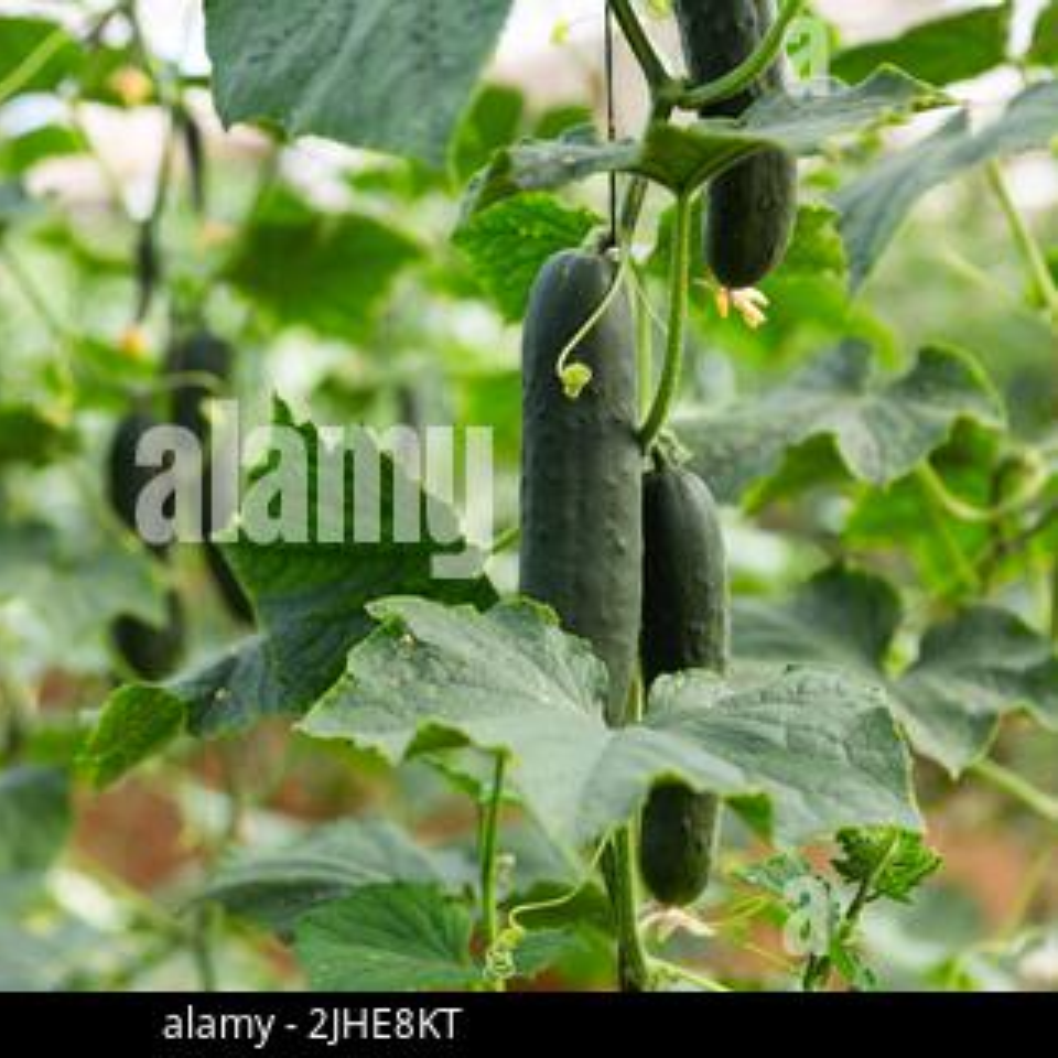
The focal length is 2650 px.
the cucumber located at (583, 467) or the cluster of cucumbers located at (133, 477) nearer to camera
The cucumber
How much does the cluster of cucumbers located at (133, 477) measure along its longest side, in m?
0.185 meters
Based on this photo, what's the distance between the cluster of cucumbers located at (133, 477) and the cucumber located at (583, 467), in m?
0.579 meters
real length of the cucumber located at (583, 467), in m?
0.148 meters
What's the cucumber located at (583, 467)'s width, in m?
0.038 meters
